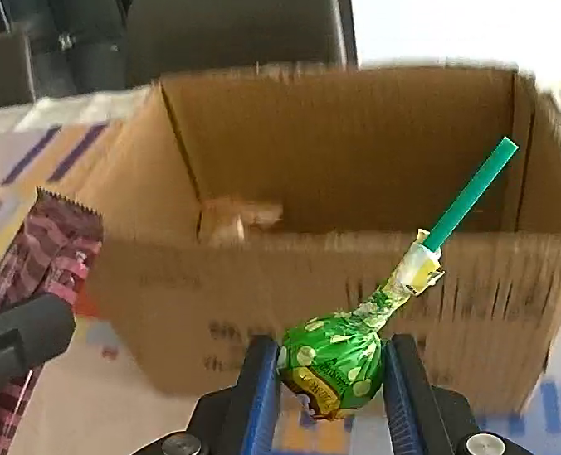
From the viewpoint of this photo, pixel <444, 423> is 3.1 inches away.
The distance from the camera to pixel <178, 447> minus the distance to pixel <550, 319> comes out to -4.5 inches.
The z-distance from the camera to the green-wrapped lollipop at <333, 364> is 4.3 inches.
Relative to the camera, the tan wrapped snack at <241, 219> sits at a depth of 14.1 inches.
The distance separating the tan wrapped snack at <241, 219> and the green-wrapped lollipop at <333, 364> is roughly 10.1 inches.
